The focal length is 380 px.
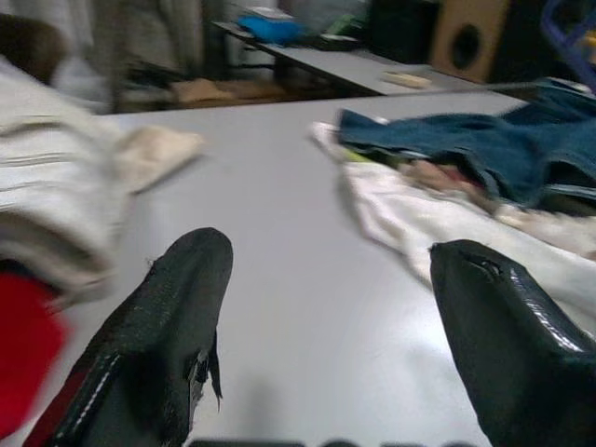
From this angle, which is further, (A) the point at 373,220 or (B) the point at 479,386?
(A) the point at 373,220

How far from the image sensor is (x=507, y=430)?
69mm

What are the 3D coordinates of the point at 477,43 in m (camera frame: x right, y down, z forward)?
(0.451, -0.469, 0.955)

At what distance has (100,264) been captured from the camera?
0.263 m

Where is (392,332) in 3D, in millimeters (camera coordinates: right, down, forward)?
(62, 72, 255)

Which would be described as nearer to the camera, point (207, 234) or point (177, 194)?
point (207, 234)

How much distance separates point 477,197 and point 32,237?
36.2cm

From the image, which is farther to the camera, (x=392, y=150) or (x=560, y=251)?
(x=392, y=150)

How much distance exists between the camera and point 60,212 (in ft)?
0.747

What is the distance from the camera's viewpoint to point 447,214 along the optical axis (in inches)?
13.50

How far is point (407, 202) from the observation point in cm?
36.2

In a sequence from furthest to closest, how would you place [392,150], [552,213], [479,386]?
[392,150] > [552,213] > [479,386]

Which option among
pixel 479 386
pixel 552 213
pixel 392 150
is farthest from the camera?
pixel 392 150

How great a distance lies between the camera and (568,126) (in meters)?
0.384

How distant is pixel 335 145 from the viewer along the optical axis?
1.694 feet

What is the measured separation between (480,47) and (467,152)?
0.740 meters

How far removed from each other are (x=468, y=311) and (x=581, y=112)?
465 millimetres

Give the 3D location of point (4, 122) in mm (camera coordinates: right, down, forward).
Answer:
(-215, -76, 272)

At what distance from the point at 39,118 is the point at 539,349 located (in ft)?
1.146

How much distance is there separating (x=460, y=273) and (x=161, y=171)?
405 mm

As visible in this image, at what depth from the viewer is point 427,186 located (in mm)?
378

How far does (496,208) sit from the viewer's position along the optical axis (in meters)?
0.355

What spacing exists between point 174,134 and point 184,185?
0.102 m
